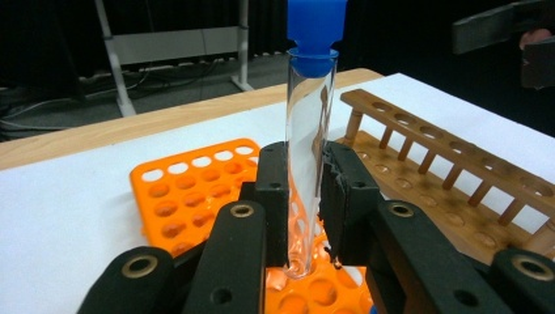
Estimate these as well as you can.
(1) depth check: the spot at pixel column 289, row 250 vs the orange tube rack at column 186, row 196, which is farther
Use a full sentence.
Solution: Between the spot at pixel column 289, row 250 and the orange tube rack at column 186, row 196, the greater distance from the camera belongs to the orange tube rack at column 186, row 196.
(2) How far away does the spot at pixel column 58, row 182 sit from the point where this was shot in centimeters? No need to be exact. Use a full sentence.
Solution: From the lens, the spot at pixel column 58, row 182 is about 30 cm away.
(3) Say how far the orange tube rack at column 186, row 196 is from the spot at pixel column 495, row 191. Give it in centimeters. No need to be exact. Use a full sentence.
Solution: In the real scene, the orange tube rack at column 186, row 196 and the spot at pixel column 495, row 191 are separated by 36 cm, point to point.
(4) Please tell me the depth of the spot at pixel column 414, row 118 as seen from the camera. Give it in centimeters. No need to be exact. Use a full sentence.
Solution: Along the camera's viewing axis, the spot at pixel column 414, row 118 is 30 cm out.
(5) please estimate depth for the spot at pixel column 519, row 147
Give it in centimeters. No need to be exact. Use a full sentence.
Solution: From the viewpoint of this photo, the spot at pixel column 519, row 147 is 44 cm away.
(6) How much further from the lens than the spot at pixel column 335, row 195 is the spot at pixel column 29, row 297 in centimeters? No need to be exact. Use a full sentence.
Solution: The camera's distance to the spot at pixel column 29, row 297 is greater than its distance to the spot at pixel column 335, row 195 by 12 cm.
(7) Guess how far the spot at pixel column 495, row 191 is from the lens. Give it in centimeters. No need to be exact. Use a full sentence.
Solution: Looking through the camera, the spot at pixel column 495, row 191 is about 34 cm away.
